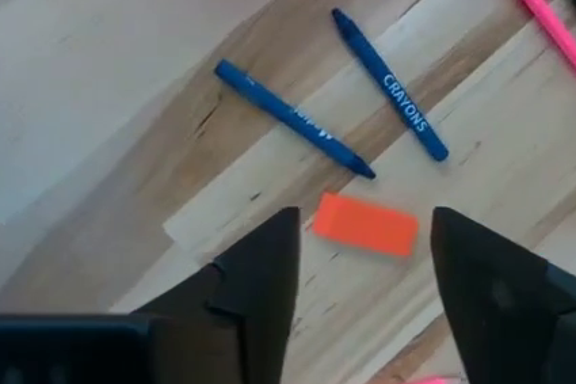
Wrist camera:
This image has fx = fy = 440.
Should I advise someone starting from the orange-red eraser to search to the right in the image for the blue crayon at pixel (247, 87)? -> No.
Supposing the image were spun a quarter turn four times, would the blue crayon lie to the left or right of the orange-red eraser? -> Left.
